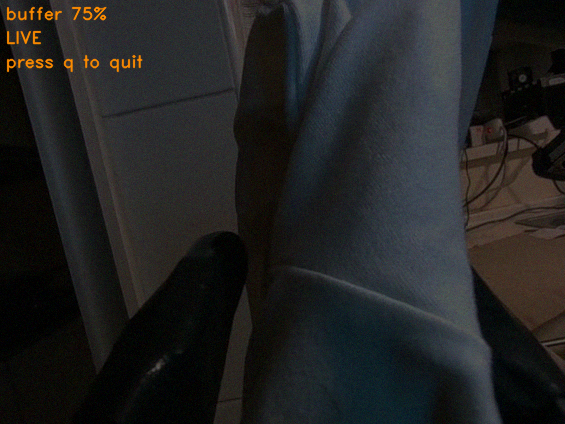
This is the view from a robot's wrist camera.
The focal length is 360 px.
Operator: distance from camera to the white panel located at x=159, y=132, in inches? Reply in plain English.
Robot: Close to 13.7 inches.
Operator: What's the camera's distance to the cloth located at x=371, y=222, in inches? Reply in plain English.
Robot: I'd say 2.2 inches.
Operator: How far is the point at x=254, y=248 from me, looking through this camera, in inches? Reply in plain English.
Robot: About 3.7 inches.
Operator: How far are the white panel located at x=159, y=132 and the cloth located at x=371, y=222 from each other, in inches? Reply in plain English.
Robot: The distance is about 13.0 inches.
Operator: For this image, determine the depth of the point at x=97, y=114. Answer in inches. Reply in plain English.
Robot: About 14.1 inches from the camera.
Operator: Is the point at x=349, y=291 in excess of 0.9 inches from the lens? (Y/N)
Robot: Y
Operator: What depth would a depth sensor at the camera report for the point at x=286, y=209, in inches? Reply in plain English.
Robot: Looks like 2.6 inches.
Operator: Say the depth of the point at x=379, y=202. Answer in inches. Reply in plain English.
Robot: I'd estimate 2.2 inches.
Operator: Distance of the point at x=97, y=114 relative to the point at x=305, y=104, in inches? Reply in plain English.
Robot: They're about 13.8 inches apart.
